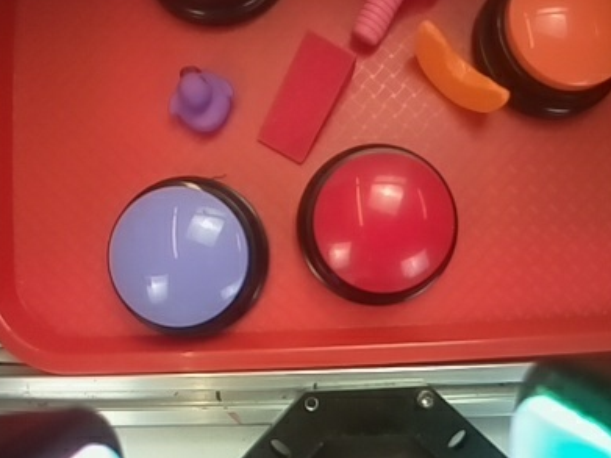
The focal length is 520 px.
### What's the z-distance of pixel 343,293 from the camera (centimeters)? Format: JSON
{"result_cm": 27.4}

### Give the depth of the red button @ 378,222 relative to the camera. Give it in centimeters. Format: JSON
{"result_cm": 25.9}

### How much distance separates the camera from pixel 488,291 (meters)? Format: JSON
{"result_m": 0.283}

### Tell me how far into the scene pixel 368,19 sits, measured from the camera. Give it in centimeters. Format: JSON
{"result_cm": 28.3}

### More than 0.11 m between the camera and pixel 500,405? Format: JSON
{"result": true}

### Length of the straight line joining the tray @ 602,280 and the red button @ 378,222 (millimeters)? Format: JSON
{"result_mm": 139}

